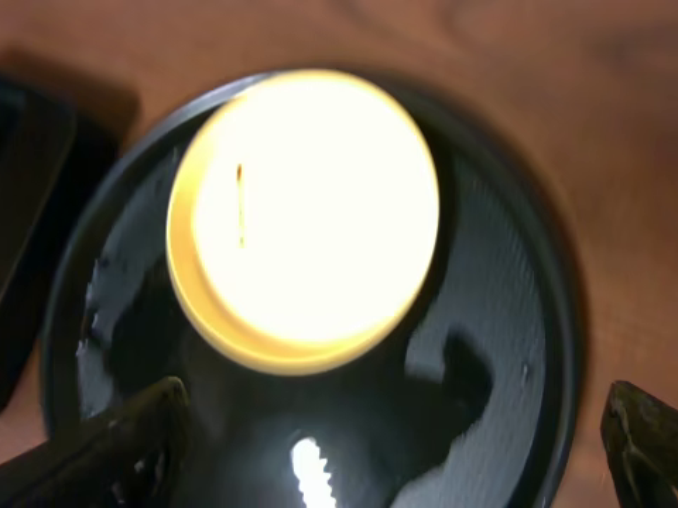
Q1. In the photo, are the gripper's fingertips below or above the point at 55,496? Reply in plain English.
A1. In the photo, the gripper's fingertips are above the point at 55,496.

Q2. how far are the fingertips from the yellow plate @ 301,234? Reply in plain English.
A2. Distance from the claw tips to the yellow plate @ 301,234 is estimated at 223mm.

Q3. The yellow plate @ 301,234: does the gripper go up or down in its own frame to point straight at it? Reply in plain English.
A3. To aim directly at the yellow plate @ 301,234, the end effector must shift, in its own frame, down.

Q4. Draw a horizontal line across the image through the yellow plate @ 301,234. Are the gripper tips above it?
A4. No.

